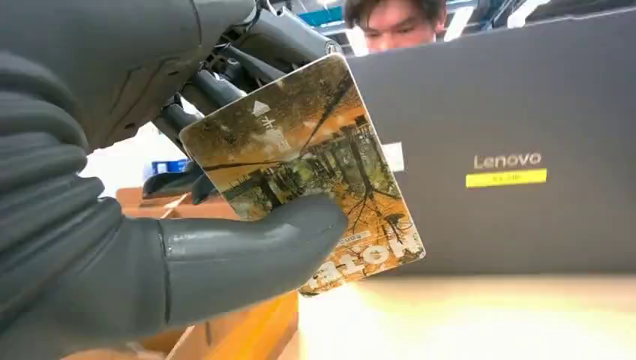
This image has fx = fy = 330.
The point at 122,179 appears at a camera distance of 58.1 centimeters.
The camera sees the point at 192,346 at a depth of 17.1 centimeters.
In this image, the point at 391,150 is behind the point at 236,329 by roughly 15.1 centimeters.
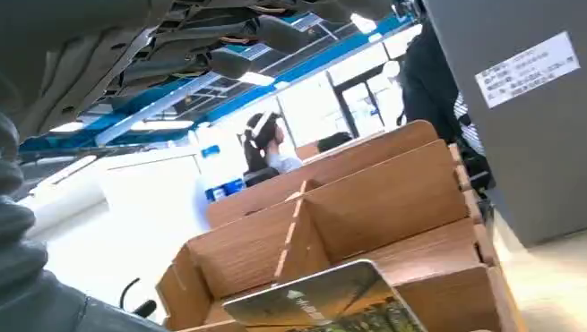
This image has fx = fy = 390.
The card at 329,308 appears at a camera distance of 12.0 centimeters.
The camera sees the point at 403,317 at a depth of 12.0 centimeters.
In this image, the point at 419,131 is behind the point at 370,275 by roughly 15.0 centimeters.
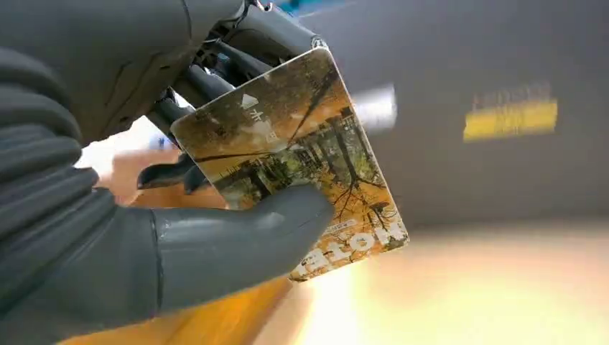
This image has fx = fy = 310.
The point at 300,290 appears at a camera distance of 28.7 centimeters.
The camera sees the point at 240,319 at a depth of 23.3 centimeters.
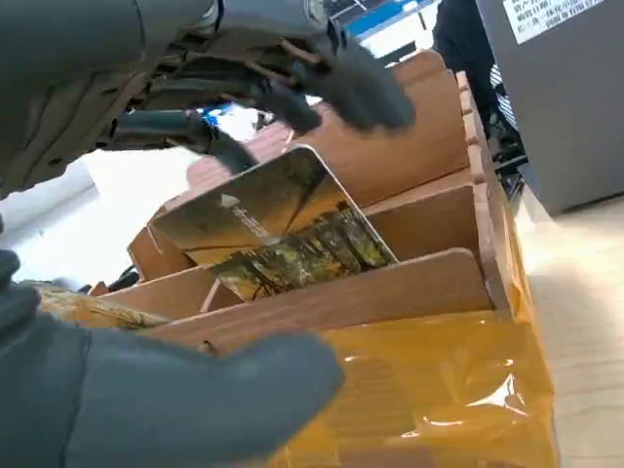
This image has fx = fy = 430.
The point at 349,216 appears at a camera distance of 11.1 centimeters.
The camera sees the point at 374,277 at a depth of 12.2 centimeters.
